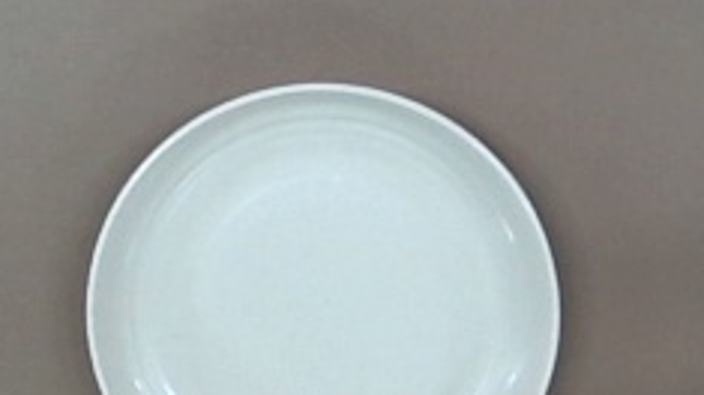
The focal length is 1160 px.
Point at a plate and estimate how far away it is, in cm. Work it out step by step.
Location: (325, 303)
Edges: (88, 312), (558, 312)
Size in the image = 558 - 88 = 470 px
Physical size ~ 19.8 cm
Depth = focal length * physical size / size in the image = 1160 * 19.8 / 470 = 48.9 cm
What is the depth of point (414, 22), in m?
0.490
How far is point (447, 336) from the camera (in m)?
0.507
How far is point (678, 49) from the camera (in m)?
0.490
